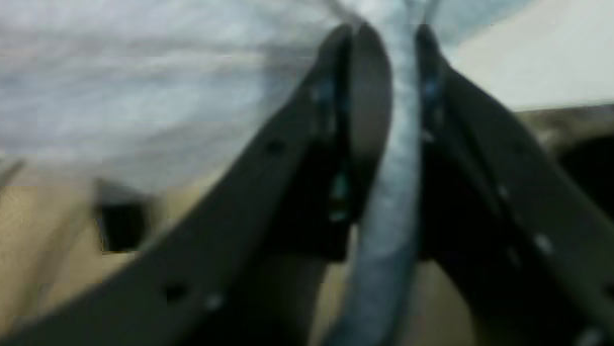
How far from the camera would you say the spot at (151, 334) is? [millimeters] 58
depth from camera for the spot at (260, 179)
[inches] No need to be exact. 3
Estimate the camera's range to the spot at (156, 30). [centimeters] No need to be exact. 14
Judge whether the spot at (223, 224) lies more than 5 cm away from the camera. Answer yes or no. yes
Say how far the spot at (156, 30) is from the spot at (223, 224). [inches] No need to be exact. 3
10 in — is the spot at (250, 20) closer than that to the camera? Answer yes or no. yes
